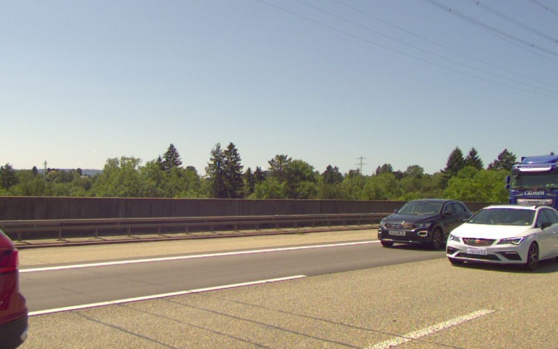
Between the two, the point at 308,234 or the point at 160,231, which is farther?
the point at 308,234

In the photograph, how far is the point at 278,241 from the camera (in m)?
19.1

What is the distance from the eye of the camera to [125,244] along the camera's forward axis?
639 inches

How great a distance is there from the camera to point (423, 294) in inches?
350

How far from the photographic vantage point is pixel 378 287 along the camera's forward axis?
9.42 m

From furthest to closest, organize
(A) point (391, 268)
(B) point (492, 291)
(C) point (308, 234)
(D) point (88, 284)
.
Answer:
(C) point (308, 234)
(A) point (391, 268)
(B) point (492, 291)
(D) point (88, 284)

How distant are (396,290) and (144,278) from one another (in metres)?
4.34

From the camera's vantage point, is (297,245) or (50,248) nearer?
(50,248)

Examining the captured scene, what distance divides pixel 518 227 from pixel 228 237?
401 inches

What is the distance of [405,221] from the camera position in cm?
1760

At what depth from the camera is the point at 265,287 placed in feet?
29.8

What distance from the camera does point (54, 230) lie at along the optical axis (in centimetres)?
1654

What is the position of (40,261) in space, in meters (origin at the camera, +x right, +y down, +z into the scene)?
(-5.43, 1.90, 11.50)

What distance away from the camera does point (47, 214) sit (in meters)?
16.4

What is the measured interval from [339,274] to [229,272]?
2186 mm

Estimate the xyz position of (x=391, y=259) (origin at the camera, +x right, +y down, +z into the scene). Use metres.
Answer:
(2.75, 2.05, 14.13)

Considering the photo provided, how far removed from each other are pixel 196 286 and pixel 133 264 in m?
3.10

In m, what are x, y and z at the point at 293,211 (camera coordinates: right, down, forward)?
(0.61, 1.73, 26.29)

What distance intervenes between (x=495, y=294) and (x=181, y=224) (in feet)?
40.4

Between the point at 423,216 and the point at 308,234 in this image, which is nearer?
the point at 423,216

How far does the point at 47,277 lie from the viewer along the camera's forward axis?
9.14 metres

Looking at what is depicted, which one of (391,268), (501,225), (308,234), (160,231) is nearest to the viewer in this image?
(391,268)

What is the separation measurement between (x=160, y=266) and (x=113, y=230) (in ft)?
25.8
